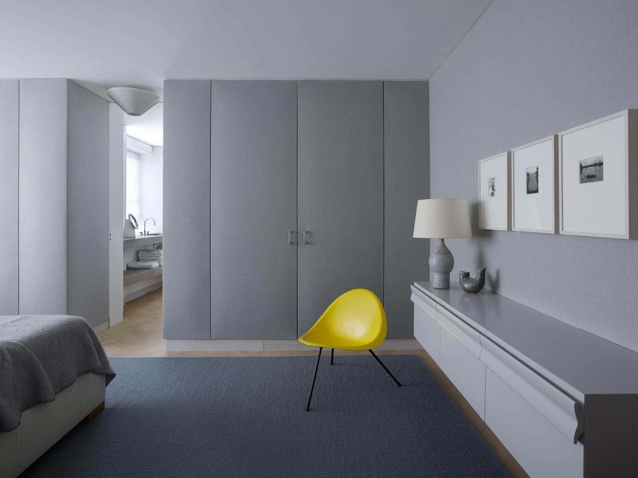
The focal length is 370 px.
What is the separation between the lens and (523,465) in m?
1.32

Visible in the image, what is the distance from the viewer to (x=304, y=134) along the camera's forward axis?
357 centimetres

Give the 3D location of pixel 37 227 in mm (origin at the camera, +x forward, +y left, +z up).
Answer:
(3585, 2735, 113)

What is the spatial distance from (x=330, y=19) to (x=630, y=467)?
281 centimetres

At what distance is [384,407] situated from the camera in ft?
8.12

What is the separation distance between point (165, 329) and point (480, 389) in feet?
9.75

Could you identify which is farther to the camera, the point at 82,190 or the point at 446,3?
the point at 82,190

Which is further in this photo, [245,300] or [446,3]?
[245,300]

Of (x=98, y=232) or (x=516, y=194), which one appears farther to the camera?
(x=98, y=232)

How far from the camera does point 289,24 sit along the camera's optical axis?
2661mm

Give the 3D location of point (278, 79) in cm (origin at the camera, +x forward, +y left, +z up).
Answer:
(358, 39, 156)

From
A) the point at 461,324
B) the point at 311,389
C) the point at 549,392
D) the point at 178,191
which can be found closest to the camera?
the point at 549,392

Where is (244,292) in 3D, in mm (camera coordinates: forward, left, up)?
(3587, 727, -523)

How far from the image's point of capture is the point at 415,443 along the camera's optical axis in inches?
81.3

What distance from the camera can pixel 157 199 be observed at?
699 centimetres

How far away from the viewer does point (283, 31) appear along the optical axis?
2.76 metres

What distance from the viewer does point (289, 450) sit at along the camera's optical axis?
2.02 meters

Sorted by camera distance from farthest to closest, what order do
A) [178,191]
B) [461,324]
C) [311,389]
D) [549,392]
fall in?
1. [178,191]
2. [311,389]
3. [461,324]
4. [549,392]

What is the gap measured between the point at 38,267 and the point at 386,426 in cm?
352

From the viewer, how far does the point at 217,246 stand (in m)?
3.58

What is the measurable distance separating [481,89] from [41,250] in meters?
4.12

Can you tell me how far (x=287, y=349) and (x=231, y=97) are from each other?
8.32 ft

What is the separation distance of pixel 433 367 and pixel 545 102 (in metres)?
2.26
